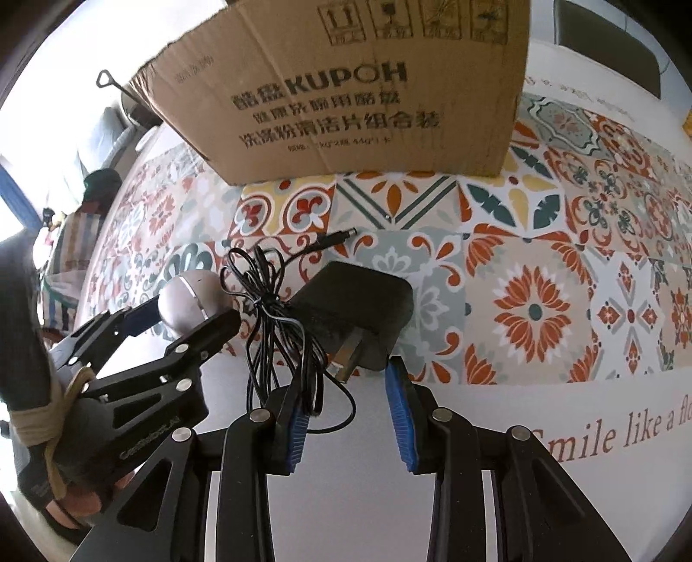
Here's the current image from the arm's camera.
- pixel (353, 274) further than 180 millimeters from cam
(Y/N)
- N
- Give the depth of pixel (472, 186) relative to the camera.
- Around 162 millimeters.
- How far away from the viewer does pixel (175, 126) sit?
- Maybe 133 millimeters.
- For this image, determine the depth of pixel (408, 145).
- Close to 147 millimeters.
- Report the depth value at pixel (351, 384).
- Somewhere near 146 millimeters.
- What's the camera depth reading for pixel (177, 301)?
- The camera is 141 millimeters from pixel (177, 301).
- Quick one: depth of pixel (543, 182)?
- About 149 millimeters from the camera.
